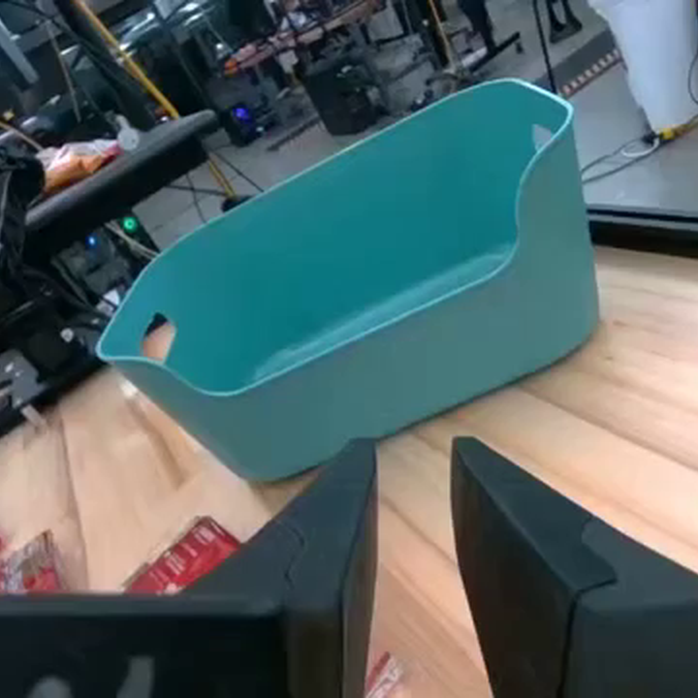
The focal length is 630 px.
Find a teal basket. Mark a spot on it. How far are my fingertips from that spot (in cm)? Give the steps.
Where the fingertips would meet: at (421, 457), depth ≈ 10.9 cm
Teal basket: at (388, 287), depth ≈ 49.0 cm
Forward = object depth - fingertip depth = 49.0 - 10.9 = 38.1 cm
Right of the fingertips ≈ 1.1 cm
Down from the fingertips ≈ -6.7 cm
Distance = √(forward² + right² + down²) = √(38.1² + 1.1² + (-6.7)²) = 38.7 cm
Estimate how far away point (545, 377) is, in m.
0.348
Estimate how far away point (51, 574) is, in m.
0.410
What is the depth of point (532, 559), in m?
0.072
